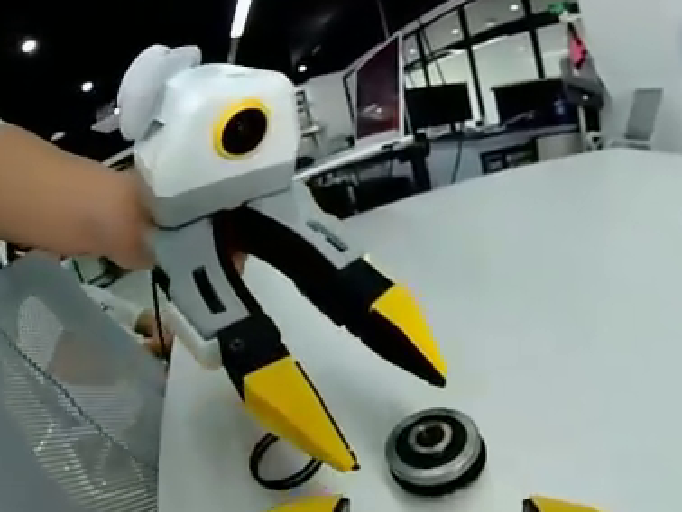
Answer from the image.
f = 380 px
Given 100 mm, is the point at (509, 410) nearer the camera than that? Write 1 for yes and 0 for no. 0
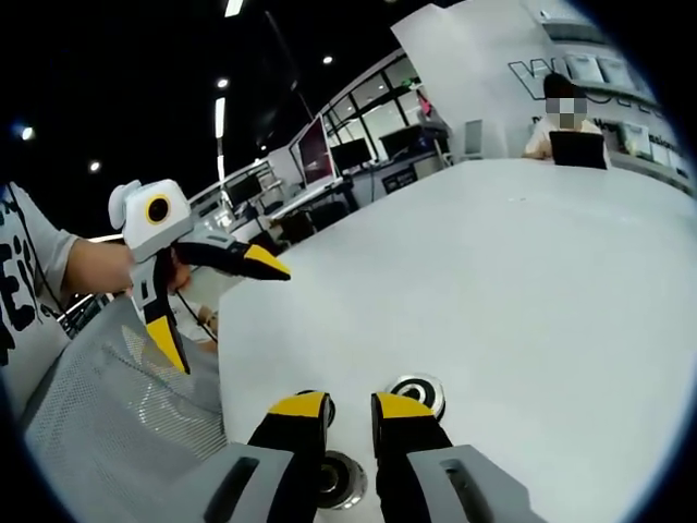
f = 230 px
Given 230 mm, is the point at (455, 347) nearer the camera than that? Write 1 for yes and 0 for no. 1
